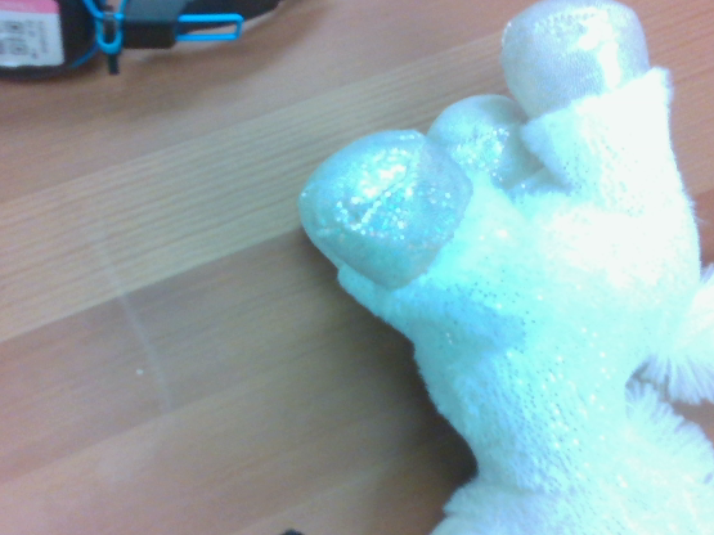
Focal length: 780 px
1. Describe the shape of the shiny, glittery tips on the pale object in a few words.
rounded, blunt caps
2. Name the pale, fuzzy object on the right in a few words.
a plush stuffed toy
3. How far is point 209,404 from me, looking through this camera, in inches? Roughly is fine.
10 inches
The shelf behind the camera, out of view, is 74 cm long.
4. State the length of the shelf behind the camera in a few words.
74 cm
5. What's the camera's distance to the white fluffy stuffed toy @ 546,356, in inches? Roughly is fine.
8 inches
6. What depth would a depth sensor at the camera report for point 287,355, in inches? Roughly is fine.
11 inches
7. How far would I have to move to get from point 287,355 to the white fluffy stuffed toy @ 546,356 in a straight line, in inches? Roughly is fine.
4 inches
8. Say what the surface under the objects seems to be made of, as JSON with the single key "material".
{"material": "wood"}
